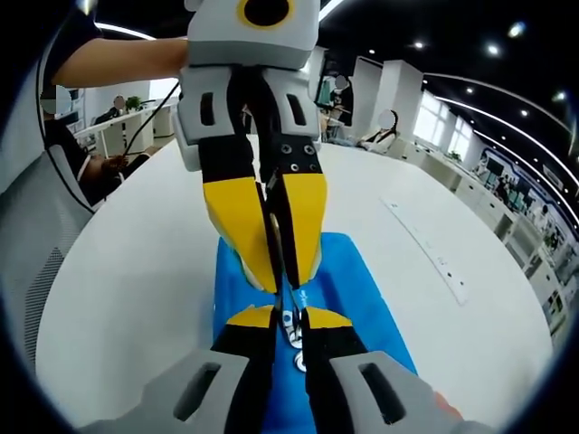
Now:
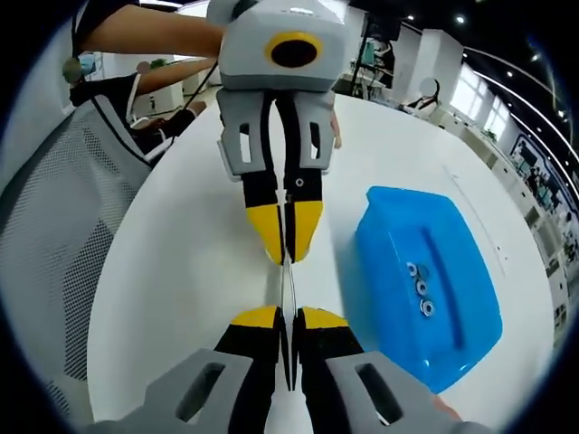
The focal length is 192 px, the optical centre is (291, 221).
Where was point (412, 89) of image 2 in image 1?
[373, 124]
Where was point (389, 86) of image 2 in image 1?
[349, 123]
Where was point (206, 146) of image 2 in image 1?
[135, 199]
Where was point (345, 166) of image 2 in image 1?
hidden
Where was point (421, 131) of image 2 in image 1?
[363, 165]
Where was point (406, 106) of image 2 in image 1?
[364, 141]
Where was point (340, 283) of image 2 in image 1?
[202, 328]
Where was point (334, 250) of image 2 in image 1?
[203, 296]
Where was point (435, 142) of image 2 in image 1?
[378, 173]
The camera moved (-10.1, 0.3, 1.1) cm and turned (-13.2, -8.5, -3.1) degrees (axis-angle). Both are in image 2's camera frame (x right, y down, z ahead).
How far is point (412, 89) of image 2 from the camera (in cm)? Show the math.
Same point in image 1: (373, 124)
Lens distortion: too large to triangulate
Estimated depth ≈ 281.3 cm
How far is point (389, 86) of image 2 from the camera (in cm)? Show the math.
Same point in image 1: (349, 123)
Lens distortion: too large to triangulate
Estimated depth ≈ 169.5 cm
